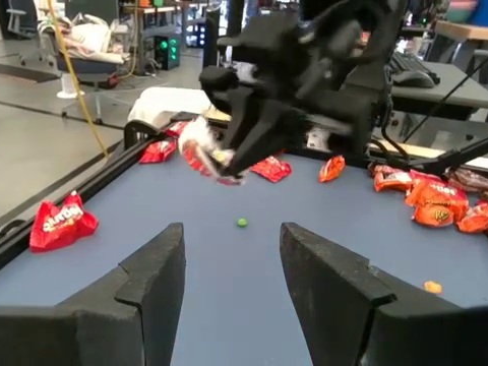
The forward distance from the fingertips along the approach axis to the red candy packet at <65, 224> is 25 centimeters.
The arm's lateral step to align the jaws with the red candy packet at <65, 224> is 17 centimeters left.
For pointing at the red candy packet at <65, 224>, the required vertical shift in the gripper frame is down.
